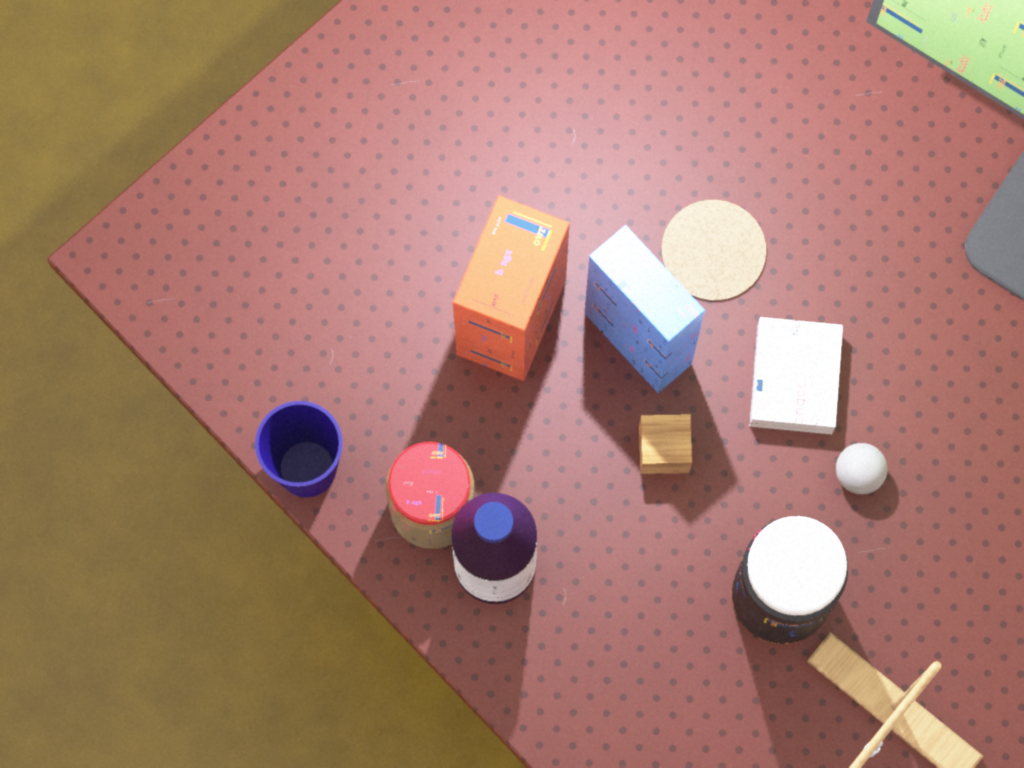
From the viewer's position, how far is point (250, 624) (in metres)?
3.121

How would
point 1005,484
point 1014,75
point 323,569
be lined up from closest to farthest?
point 1014,75
point 1005,484
point 323,569

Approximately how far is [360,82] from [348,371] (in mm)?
261

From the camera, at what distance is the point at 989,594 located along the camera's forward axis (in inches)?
92.72

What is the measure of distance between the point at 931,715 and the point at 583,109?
602 millimetres

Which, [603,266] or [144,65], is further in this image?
[144,65]

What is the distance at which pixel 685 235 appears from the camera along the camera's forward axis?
2.428 meters

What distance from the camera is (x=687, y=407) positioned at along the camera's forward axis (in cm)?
239.5

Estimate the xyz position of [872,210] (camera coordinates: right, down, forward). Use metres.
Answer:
(0.312, -0.150, 2.437)

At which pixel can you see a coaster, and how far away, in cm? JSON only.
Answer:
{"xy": [714, 250], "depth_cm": 242.4}

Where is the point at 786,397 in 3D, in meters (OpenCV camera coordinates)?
(0.231, 0.011, 2.367)

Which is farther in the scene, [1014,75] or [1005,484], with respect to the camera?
[1005,484]

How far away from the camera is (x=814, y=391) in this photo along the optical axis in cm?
236.9

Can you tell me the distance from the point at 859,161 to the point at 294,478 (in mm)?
562

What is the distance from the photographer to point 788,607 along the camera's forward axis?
7.239 feet

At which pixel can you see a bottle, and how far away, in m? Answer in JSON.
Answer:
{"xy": [494, 548], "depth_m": 2.204}

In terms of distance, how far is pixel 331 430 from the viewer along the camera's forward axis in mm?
2317

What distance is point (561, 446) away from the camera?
2386 mm

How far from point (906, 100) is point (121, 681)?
116.1 cm
